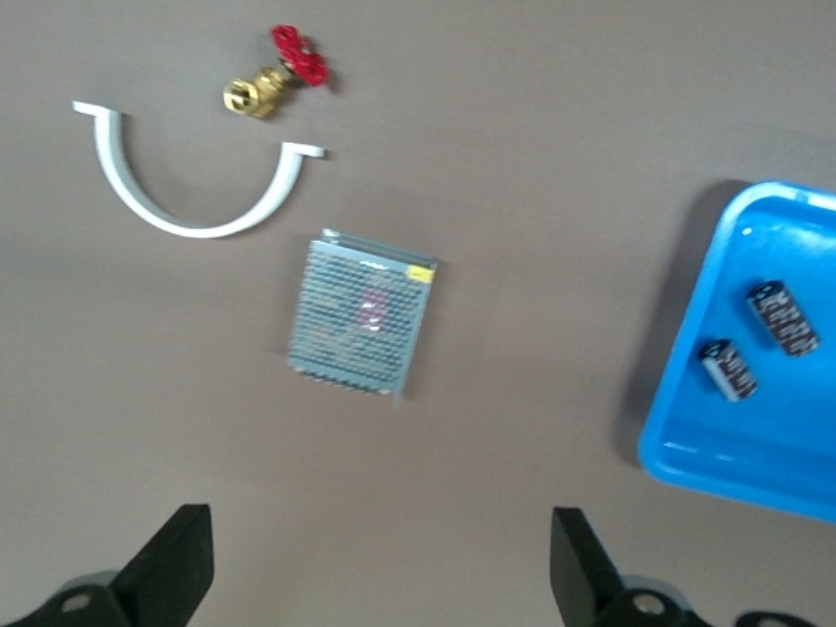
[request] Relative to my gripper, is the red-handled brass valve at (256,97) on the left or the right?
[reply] left
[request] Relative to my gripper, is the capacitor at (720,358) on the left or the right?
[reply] right
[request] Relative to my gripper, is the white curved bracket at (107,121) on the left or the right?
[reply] left
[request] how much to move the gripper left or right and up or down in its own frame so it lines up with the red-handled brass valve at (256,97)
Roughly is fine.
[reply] left 11 centimetres, up 21 centimetres
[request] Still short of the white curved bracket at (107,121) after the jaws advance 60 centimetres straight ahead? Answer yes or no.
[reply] no
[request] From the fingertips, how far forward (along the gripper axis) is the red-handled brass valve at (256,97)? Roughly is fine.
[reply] roughly 29 centimetres
